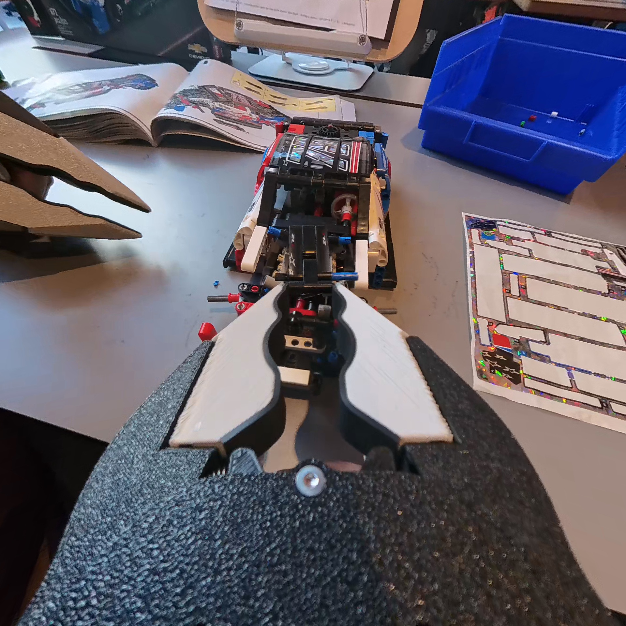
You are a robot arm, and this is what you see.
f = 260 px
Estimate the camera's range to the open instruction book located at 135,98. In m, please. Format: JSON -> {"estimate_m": 0.328}
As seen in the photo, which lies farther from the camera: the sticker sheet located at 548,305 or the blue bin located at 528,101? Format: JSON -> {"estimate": "blue bin"}
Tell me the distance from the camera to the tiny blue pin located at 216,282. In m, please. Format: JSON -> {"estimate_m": 0.213}
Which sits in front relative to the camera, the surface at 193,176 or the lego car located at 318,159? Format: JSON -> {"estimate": "lego car located at 318,159"}
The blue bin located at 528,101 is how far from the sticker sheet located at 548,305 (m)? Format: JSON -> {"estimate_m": 0.468}
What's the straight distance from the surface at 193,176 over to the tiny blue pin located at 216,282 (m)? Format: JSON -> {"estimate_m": 0.167}
